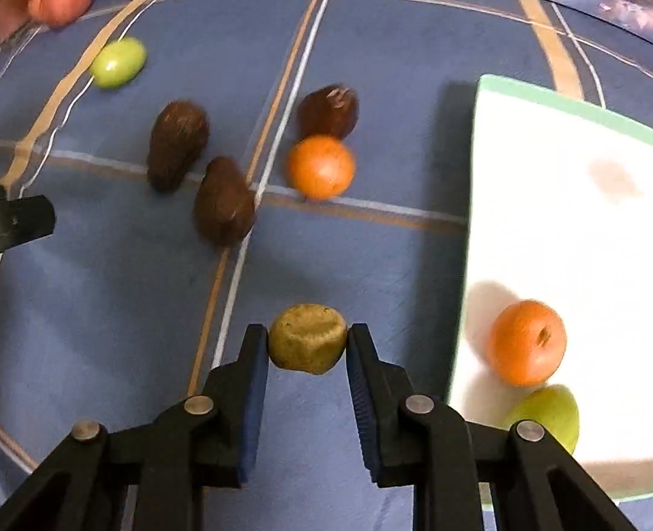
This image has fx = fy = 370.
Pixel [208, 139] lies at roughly 9 in from the camera.
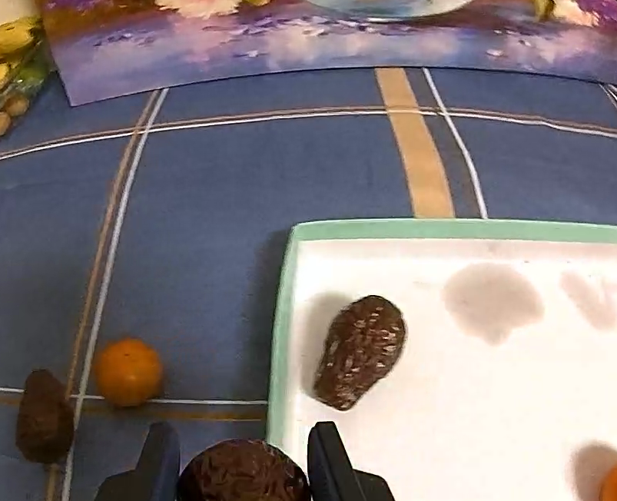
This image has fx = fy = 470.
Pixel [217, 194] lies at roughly 12 in from the camera.
